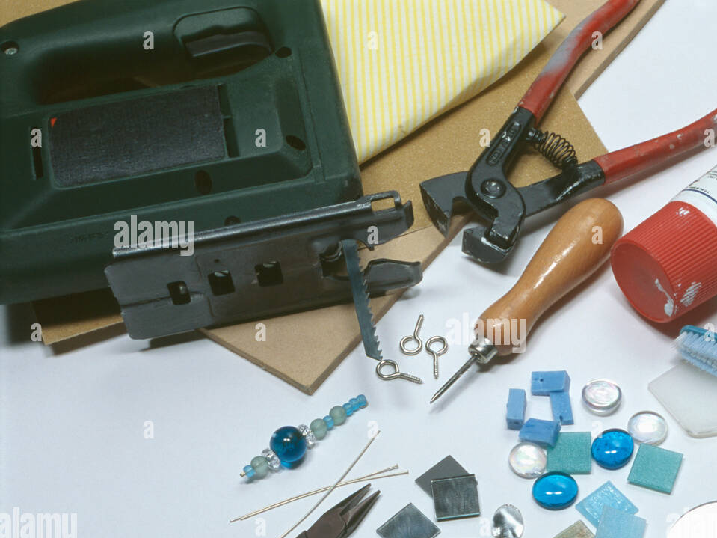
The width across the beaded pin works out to 1.4 cm.
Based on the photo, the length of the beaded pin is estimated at 6.6 cm.
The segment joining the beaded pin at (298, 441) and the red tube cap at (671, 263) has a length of 18.4 cm.
